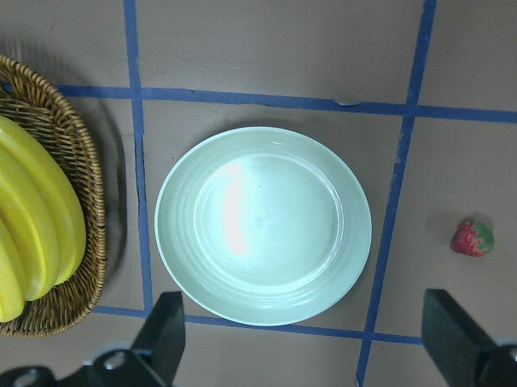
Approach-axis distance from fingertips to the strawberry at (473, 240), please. 18.9cm
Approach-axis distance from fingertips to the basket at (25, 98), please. 20.7cm
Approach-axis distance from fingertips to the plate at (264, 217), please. 21.6cm
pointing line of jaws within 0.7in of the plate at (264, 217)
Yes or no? no
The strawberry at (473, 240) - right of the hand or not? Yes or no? yes
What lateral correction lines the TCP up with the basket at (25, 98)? left: 23.4cm
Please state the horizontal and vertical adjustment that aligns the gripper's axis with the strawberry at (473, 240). right: 15.8cm / down: 3.2cm
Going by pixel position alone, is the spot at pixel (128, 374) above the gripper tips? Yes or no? no
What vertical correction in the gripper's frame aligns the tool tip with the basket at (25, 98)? up: 8.9cm
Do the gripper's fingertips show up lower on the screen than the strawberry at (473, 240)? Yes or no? yes
